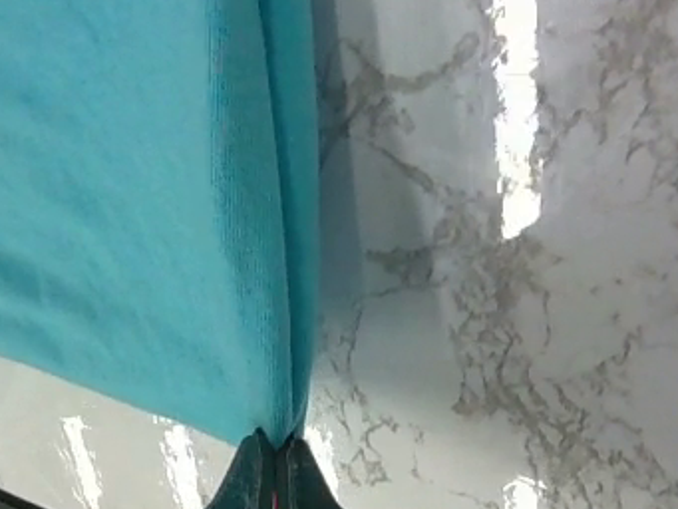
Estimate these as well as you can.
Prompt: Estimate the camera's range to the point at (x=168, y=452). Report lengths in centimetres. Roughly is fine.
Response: Looks like 21 centimetres.

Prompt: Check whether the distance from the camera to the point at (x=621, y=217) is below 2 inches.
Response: No

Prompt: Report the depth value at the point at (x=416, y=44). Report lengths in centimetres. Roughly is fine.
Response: The depth is 13 centimetres.

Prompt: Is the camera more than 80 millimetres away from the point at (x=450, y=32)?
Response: Yes

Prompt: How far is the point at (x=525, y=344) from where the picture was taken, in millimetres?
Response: Around 140 millimetres.

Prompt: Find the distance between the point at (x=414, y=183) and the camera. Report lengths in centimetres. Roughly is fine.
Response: Around 14 centimetres.

